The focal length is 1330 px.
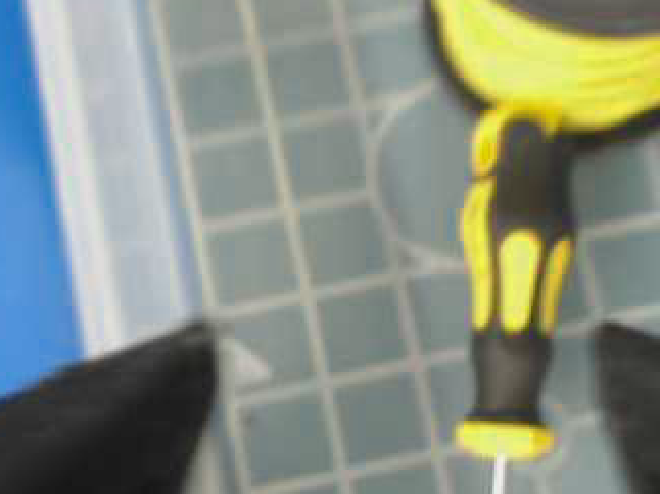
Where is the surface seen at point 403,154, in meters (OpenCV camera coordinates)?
(0.020, -0.026, 0.368)

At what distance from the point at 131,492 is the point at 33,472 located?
0.082 feet

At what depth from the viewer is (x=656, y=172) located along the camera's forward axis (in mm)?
353

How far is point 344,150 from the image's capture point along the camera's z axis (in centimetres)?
37.1

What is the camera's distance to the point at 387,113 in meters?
0.371

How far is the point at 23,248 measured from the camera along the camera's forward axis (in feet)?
1.223

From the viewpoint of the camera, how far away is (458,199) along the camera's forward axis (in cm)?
36.2

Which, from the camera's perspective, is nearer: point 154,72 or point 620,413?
point 620,413

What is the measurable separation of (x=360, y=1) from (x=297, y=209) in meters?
0.062

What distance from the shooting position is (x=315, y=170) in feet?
1.218

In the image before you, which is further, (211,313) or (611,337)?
(211,313)

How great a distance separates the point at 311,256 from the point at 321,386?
36mm

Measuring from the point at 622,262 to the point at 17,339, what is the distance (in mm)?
165

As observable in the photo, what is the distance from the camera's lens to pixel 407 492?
0.348 m

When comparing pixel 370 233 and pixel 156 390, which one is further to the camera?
pixel 370 233

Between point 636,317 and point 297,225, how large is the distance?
0.096m

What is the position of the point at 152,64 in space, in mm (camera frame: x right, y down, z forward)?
(-50, -52, 381)

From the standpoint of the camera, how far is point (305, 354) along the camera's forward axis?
36.1cm

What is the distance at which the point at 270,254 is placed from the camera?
0.369m

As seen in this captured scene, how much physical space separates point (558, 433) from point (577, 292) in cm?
3.8

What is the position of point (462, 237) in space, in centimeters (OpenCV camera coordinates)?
(3.6, -0.3, 35.9)
